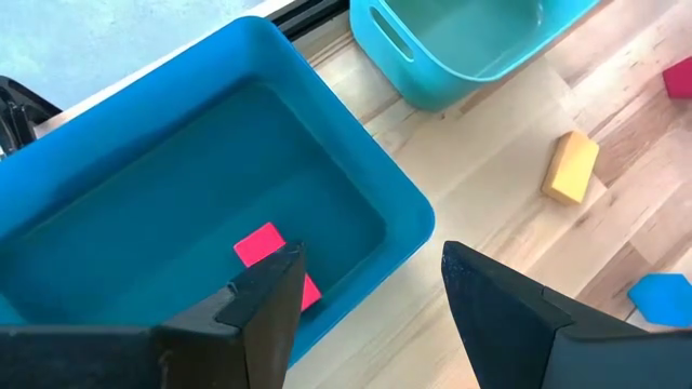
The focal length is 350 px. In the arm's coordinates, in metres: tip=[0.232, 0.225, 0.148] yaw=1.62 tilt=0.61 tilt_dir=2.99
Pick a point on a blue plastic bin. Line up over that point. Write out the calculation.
Blue plastic bin: pixel (224, 149)
Going straight down, the gripper lands at: (333, 274)
Error right in the image ≈ -0.086 m
Error up in the image ≈ 0.093 m
Image right, in the arm's axes = (cos(yaw), sin(yaw)) = (cos(1.62), sin(1.62)) = (-0.049, 0.999)
Image up, in the arm's axes = (-sin(yaw), cos(yaw)) = (-0.999, -0.049)
Move = error right * image right + error up * image up = -0.086 * (-0.049, 0.999) + 0.093 * (-0.999, -0.049) = (-0.089, -0.090) m
New position = tip + move = (0.232, 0.225) + (-0.089, -0.090) = (0.143, 0.135) m
Distance to move = sqrt((-0.089)^2 + (-0.090)^2) = 0.127 m
Lined up before moving (within 0.02 m)? 0.127 >= 0.02, so no
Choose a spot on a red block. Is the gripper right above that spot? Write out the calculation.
Red block: pixel (263, 242)
Going straight down, the gripper lands at: (333, 274)
Error right in the image ≈ -0.049 m
Error up in the image ≈ 0.019 m
Image right, in the arm's axes = (cos(yaw), sin(yaw)) = (cos(1.62), sin(1.62)) = (-0.049, 0.999)
Image up, in the arm's axes = (-sin(yaw), cos(yaw)) = (-0.999, -0.049)
Move = error right * image right + error up * image up = -0.049 * (-0.049, 0.999) + 0.019 * (-0.999, -0.049) = (-0.017, -0.050) m
New position = tip + move = (0.232, 0.225) + (-0.017, -0.050) = (0.215, 0.175) m
Distance to move = sqrt((-0.017)^2 + (-0.050)^2) = 0.053 m
Lined up (within 0.02 m)? 0.053 >= 0.02, so no
